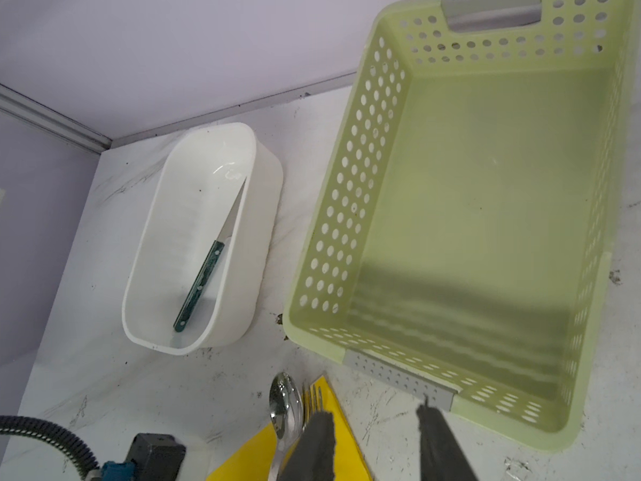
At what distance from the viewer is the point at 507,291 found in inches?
10.93

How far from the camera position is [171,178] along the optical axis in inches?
20.12

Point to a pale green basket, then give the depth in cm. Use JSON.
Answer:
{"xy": [353, 161], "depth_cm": 33.1}

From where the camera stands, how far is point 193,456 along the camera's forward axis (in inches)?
10.59

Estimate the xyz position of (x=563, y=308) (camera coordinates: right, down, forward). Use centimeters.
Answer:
(18.4, 4.8, 25.2)

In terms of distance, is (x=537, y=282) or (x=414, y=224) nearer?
(x=537, y=282)

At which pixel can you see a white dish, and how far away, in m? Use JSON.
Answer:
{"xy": [262, 223], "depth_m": 0.430}

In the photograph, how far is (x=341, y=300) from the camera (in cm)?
35.0

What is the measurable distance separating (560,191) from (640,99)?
0.304 ft

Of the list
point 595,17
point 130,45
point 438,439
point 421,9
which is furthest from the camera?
point 130,45

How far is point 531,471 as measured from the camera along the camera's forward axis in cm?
24.5

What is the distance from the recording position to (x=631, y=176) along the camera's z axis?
24.4 cm

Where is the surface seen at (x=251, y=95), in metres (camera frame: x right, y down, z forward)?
(-0.102, -0.208, 0.563)

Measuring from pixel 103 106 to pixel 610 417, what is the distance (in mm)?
800

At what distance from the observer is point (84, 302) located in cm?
64.7

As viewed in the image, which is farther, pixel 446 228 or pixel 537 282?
pixel 446 228

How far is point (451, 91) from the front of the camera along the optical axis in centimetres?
35.0

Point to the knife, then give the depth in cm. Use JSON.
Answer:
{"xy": [203, 278], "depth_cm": 47.6}

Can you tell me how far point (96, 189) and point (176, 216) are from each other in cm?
31.9

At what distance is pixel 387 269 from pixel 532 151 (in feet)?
0.54
